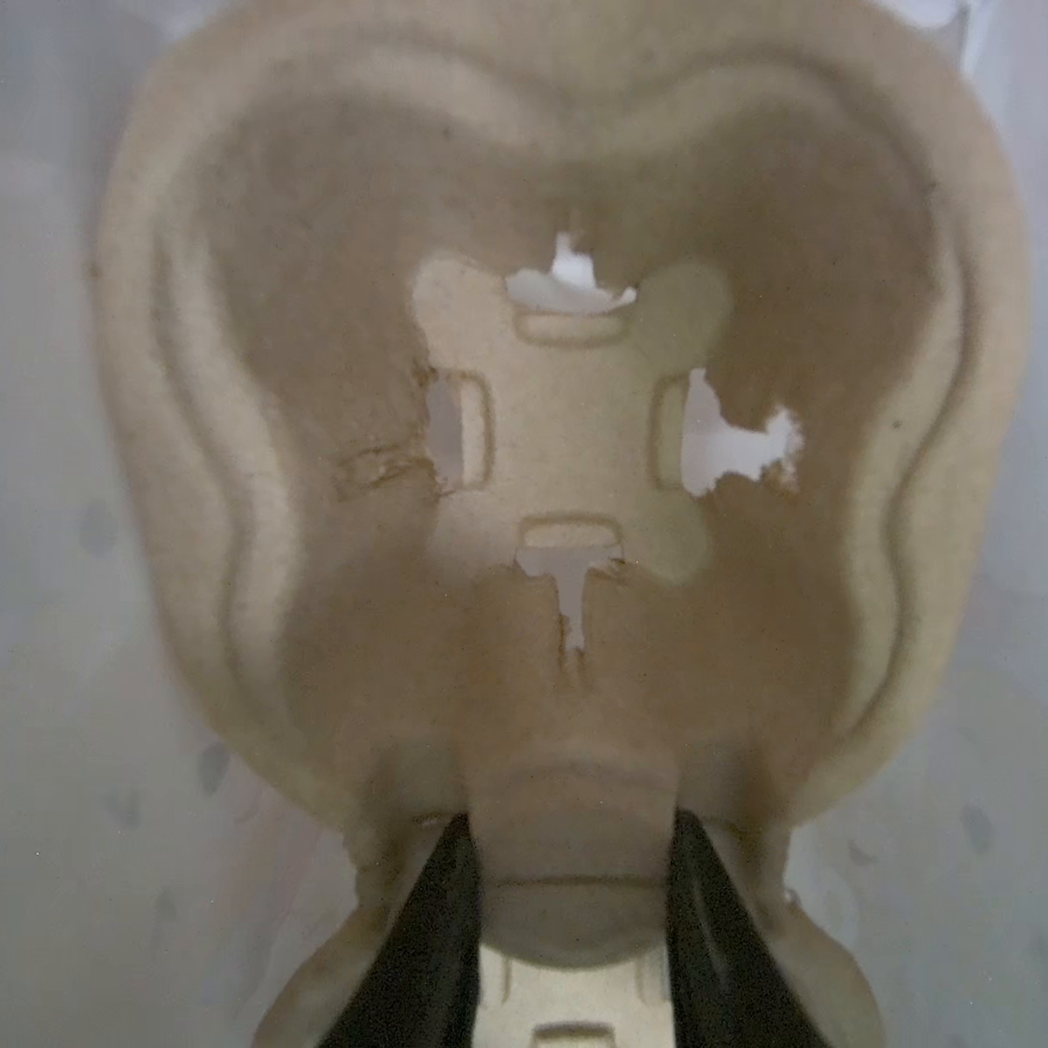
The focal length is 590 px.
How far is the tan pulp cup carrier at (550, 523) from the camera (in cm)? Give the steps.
Physical span ~ 10.5 cm
Endpoints: (140, 523), (982, 523)
Span in the image = 982 - 140 = 842 px
Distance from the camera = focal length * physical span / span in the image = 590 * 10.5 / 842 = 7.4 cm
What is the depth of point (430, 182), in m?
0.073
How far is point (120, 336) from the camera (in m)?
0.065
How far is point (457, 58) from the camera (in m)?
0.062
